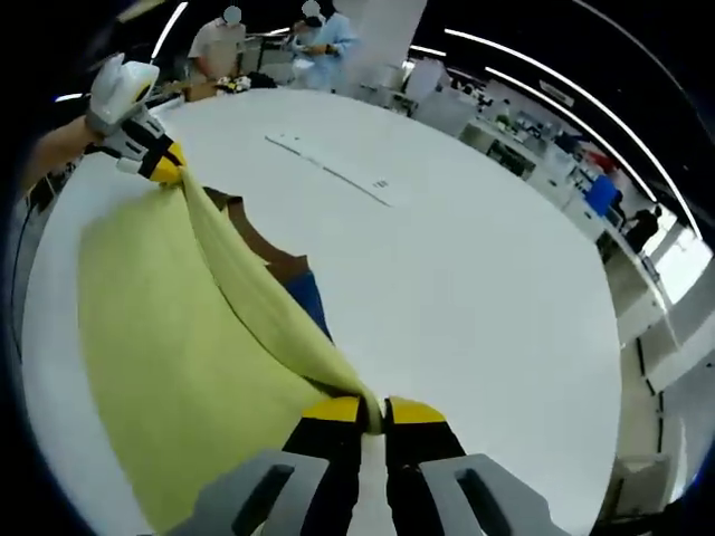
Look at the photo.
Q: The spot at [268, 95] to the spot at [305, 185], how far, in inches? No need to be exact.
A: roughly 34 inches
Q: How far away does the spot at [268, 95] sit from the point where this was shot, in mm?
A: roughly 671 millimeters
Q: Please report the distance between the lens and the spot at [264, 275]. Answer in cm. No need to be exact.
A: roughly 14 centimeters
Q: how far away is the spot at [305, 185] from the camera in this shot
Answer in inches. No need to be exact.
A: roughly 10 inches
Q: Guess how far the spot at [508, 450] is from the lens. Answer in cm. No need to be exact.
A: roughly 12 centimeters
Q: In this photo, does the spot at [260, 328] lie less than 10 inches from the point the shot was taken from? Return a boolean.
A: true
